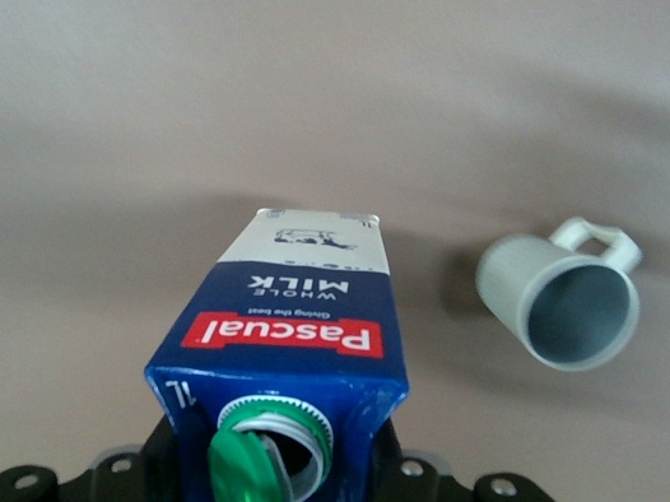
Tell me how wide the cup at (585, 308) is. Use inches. 4.3
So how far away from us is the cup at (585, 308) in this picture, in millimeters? 385
